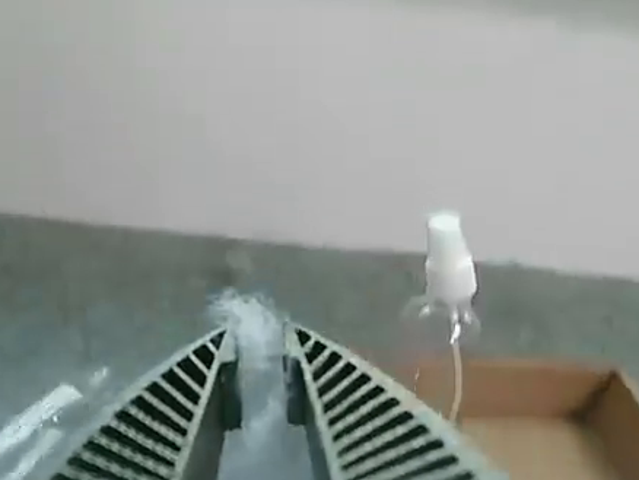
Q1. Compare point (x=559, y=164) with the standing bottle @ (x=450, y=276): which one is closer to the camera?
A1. The standing bottle @ (x=450, y=276).

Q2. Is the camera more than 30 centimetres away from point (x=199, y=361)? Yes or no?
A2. no

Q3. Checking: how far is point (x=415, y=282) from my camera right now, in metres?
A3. I'd estimate 0.509 metres.

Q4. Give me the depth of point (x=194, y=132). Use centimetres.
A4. Roughly 48.4 centimetres from the viewpoint.

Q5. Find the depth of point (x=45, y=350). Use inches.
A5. Depth: 15.4 inches.

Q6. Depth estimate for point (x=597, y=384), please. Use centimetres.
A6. It's about 39.6 centimetres away.

